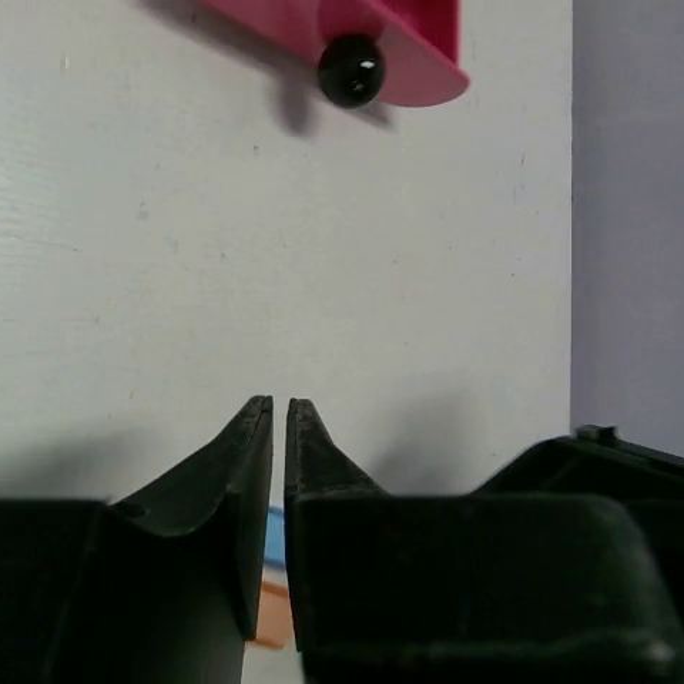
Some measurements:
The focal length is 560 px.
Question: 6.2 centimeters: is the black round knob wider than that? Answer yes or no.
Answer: no

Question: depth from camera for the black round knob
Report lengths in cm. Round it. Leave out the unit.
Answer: 24

